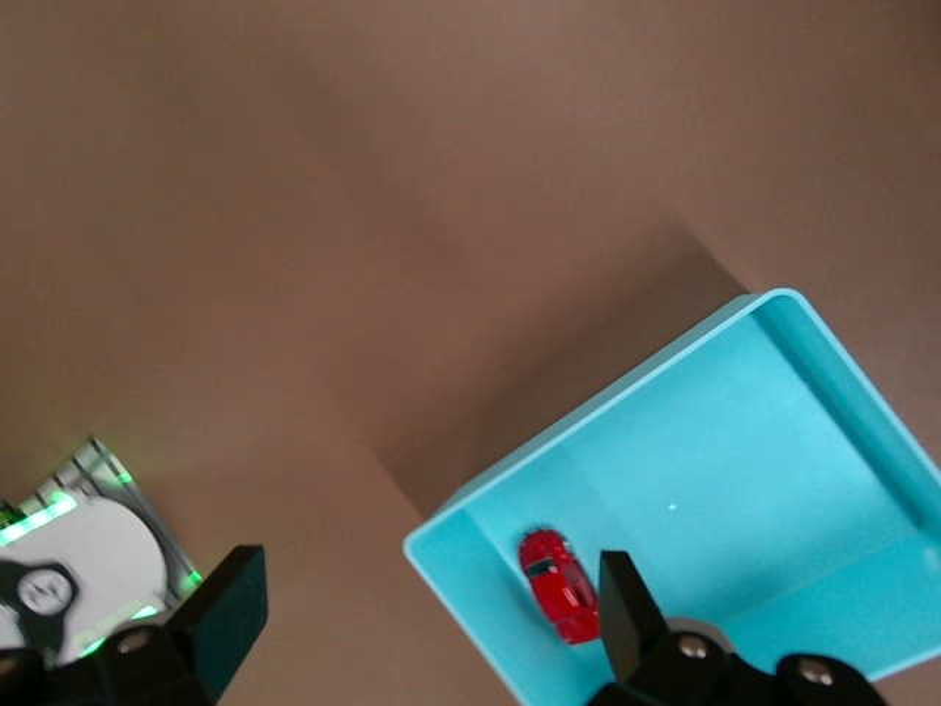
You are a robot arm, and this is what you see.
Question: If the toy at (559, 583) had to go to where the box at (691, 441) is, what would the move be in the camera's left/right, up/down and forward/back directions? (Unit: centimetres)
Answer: Right by 10.5 centimeters, then up by 11.7 centimeters, then back by 0.9 centimeters

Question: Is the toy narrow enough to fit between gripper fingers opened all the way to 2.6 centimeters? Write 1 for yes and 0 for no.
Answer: 0

